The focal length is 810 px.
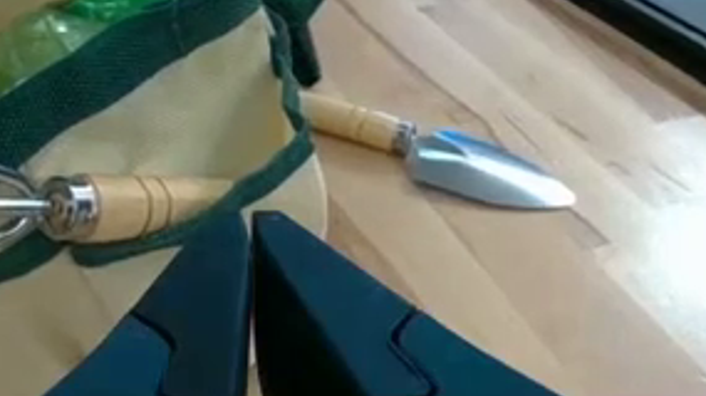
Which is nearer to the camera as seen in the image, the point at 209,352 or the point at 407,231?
the point at 209,352

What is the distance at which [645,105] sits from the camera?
17.75 inches

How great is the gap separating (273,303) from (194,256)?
0.39 inches

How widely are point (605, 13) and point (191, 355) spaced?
0.502m

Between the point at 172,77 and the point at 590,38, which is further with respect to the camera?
the point at 590,38

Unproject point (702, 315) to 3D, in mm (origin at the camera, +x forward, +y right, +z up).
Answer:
(335, 126, -42)

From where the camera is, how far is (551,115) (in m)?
0.439

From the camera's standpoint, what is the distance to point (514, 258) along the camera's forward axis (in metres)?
0.352

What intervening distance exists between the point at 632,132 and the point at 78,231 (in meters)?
0.322

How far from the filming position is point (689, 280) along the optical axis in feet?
1.144

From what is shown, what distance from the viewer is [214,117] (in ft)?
0.680

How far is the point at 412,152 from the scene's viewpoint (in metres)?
0.395

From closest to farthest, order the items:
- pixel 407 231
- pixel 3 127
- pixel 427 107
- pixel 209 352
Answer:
pixel 209 352
pixel 3 127
pixel 407 231
pixel 427 107

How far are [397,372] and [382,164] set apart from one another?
0.333 meters

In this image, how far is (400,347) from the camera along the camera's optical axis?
0.071 m

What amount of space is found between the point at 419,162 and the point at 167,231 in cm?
20.8

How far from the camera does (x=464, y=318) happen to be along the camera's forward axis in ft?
1.061

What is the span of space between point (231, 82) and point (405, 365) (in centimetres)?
15.3

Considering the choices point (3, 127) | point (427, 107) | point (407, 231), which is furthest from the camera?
point (427, 107)

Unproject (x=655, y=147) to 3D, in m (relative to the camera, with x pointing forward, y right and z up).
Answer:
(0.421, 0.141, 0.026)

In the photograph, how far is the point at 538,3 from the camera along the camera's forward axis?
1.795 ft

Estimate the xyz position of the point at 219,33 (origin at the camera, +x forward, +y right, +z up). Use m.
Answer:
(0.205, -0.035, 0.043)

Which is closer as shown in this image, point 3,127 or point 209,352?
point 209,352
